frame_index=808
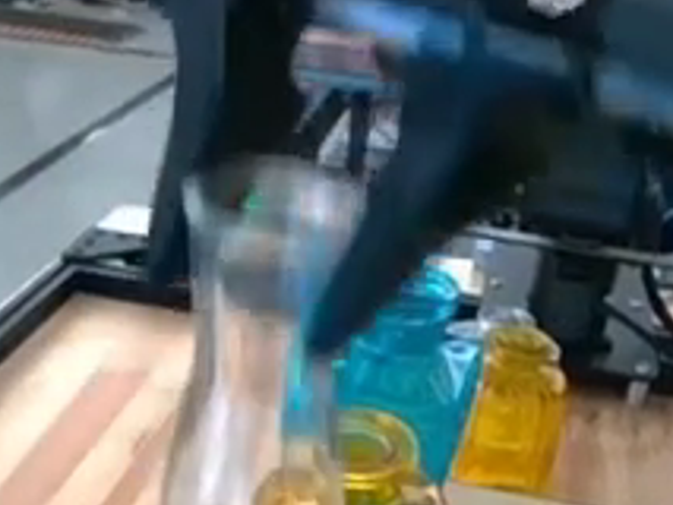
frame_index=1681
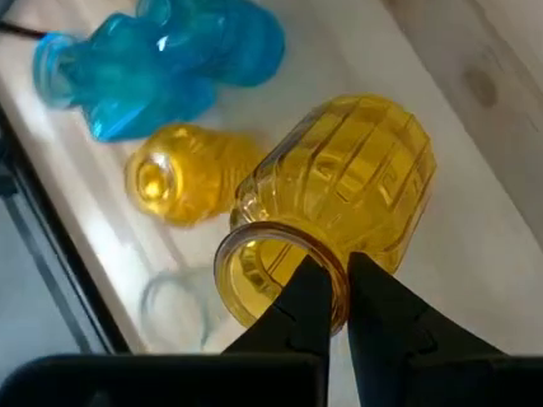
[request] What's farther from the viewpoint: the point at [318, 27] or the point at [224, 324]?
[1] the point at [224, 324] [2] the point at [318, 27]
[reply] 1
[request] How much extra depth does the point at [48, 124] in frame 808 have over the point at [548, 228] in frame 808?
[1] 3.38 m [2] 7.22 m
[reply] 1
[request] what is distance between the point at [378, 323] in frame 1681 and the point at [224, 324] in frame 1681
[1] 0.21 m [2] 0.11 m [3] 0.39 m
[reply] 3
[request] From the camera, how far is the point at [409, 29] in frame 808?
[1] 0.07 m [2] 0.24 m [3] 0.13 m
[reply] 2
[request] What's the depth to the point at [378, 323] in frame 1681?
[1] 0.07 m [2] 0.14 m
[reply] 1
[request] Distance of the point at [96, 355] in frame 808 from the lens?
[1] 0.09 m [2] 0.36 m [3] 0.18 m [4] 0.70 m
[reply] 4
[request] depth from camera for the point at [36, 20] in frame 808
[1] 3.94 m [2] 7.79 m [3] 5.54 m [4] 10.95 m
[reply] 3
